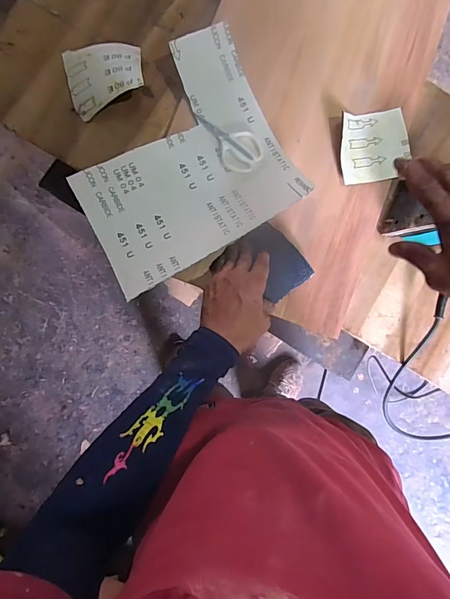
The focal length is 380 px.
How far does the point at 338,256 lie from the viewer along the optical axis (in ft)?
1.92

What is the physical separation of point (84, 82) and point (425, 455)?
5.202 feet

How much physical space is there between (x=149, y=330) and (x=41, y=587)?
3.691 ft

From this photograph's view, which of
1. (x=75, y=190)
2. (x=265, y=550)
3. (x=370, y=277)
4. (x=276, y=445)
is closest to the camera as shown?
(x=265, y=550)

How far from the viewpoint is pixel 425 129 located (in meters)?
0.63

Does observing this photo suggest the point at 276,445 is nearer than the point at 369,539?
No

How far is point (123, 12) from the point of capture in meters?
0.60

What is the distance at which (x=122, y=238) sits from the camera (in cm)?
55.8

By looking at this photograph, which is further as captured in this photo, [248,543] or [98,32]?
[98,32]

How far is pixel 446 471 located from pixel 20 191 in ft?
6.21

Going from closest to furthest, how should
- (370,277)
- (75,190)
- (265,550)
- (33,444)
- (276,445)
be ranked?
(265,550) < (276,445) < (75,190) < (370,277) < (33,444)

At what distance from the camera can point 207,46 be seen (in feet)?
1.84

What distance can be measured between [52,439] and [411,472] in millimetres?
1302

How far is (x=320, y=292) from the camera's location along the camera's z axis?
579 millimetres

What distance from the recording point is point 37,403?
4.294ft

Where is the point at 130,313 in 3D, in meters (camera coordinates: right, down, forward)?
(-0.334, 0.051, 1.361)

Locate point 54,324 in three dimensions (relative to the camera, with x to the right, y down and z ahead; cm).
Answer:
(-59.8, 8.9, 134.1)

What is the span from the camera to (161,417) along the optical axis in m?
0.39

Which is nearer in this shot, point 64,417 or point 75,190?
point 75,190

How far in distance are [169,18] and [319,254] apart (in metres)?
0.45

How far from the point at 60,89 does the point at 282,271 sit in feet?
1.44

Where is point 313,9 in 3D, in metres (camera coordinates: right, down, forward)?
(0.140, -0.459, 0.606)

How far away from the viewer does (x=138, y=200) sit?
0.56 metres
